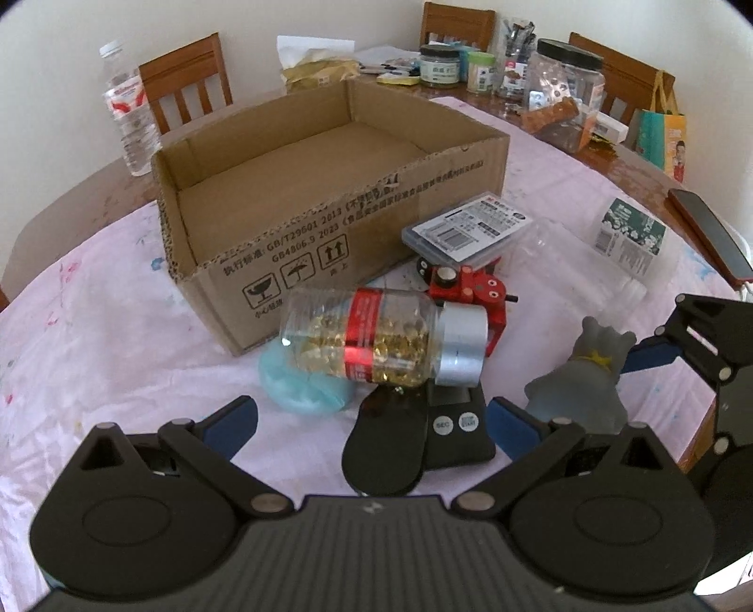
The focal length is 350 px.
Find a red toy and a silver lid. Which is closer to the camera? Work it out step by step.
Red toy: pixel (479, 287), depth ≈ 17.9 cm
Silver lid: pixel (464, 326), depth ≈ 14.7 cm
Comparison: 14.7 < 17.9
Answer: silver lid
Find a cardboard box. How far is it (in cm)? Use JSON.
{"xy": [307, 185], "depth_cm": 30.7}
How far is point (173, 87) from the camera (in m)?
0.836
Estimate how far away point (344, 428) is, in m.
0.185
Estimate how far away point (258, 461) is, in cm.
17.4
